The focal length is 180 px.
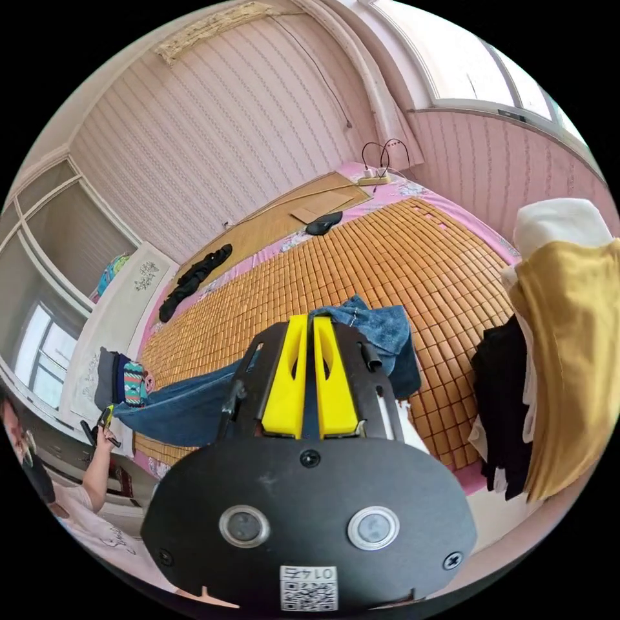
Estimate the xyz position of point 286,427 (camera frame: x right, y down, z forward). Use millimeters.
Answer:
(-9, 40, 58)

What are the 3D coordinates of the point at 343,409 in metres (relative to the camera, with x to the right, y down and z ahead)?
(0.013, 0.035, 0.063)

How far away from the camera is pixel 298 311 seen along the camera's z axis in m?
0.485

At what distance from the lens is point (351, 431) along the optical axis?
5.7cm

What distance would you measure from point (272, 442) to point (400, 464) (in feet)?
0.131

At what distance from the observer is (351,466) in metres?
0.041

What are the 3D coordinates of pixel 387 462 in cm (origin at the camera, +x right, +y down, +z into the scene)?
(2.3, 4.3, 4.1)

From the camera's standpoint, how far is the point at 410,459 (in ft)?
0.132

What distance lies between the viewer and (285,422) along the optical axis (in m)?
0.060

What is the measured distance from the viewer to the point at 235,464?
4.1cm

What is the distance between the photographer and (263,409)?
63 mm

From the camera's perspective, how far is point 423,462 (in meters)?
0.039

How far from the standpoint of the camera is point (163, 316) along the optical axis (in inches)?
38.66
